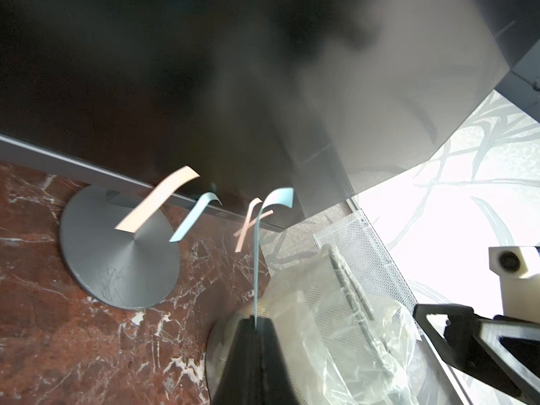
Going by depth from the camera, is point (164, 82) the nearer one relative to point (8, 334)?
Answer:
Yes
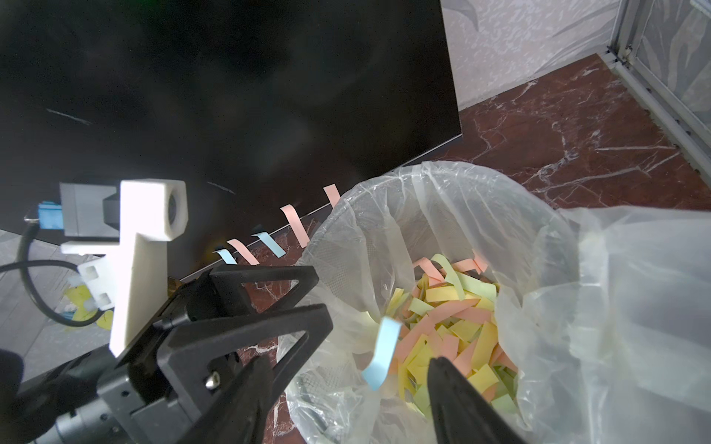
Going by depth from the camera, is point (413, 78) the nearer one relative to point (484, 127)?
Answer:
Yes
